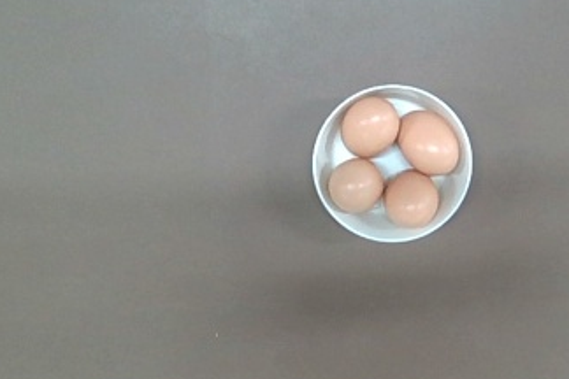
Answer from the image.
width of the top egg at (427,143) in scene: 43 millimeters
estimated width of the bowl: 121 millimeters
required jaw opening for the small smooth orange-brown oval egg at (369,125): 46 millimeters
est. distance the bowl at (373,225) to the small smooth orange-brown oval egg at (369,125): 78 millimeters
range to the bowl: 525 millimeters
